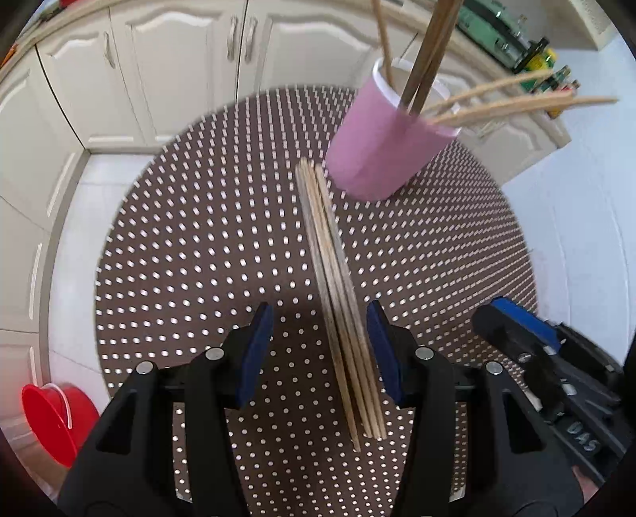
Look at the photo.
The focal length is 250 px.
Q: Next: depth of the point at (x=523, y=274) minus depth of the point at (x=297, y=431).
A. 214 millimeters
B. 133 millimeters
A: B.
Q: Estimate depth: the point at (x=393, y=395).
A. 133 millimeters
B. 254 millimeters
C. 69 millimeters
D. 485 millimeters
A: C.
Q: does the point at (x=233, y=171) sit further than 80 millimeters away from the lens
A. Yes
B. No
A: A.
